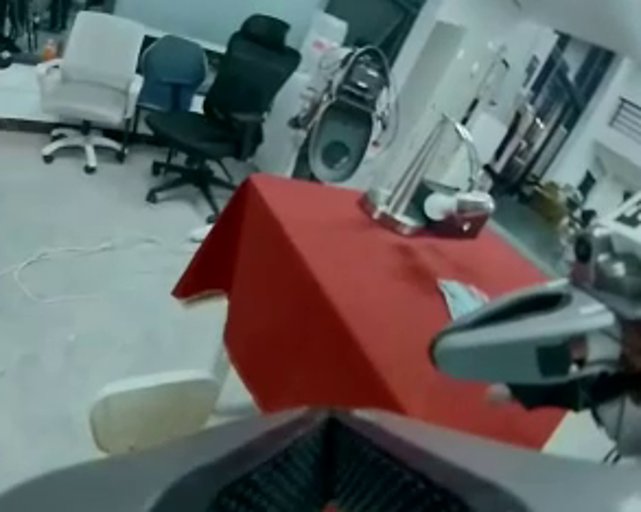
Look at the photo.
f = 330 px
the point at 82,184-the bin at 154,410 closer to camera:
the bin at 154,410
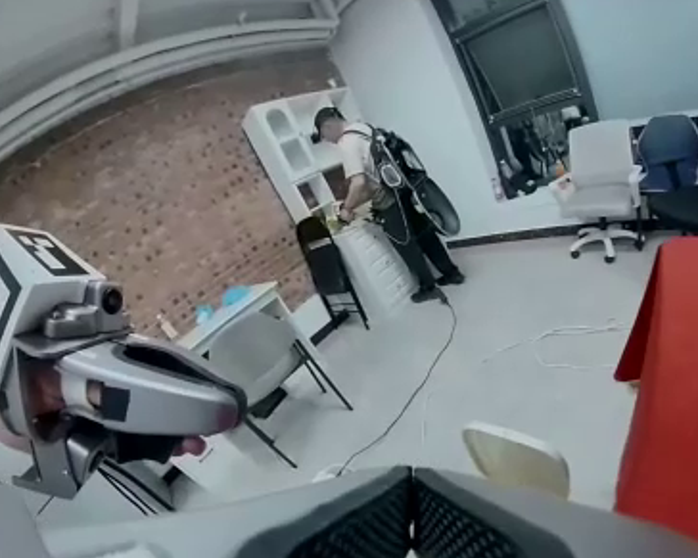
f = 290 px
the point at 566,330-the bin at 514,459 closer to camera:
the bin at 514,459
